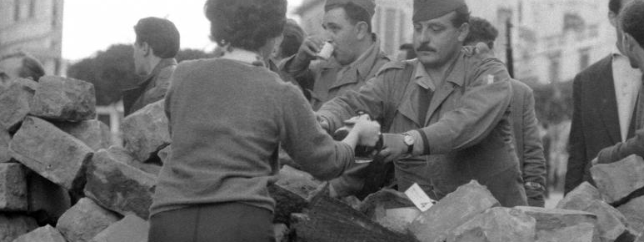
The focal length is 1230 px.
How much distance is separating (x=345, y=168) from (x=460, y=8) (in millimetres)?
1080

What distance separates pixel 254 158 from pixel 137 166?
1.48 m

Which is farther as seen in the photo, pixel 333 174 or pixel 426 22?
pixel 426 22

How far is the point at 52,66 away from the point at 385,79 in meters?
5.54

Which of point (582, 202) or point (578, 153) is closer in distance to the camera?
point (582, 202)

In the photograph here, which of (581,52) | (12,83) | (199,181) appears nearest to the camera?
(199,181)

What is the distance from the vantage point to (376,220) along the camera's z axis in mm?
4499

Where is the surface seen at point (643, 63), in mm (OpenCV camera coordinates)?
(1494, -266, 5662)

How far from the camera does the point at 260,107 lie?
384cm

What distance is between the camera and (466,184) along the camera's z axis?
442cm

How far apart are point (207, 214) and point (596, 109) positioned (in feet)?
10.6

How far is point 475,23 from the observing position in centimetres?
653

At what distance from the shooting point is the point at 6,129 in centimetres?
581

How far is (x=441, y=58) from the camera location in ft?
16.1

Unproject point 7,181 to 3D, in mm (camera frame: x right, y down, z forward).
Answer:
(-1430, 276, 5681)

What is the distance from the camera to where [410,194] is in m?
4.61

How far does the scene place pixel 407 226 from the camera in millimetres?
4403

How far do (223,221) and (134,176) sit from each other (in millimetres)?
1374

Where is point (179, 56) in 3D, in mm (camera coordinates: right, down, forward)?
(-1209, -548, 10539)

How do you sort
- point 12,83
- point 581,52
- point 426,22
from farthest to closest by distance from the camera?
point 581,52
point 12,83
point 426,22

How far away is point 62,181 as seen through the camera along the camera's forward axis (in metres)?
5.48

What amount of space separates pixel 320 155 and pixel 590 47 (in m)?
47.7

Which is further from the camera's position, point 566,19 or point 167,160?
point 566,19
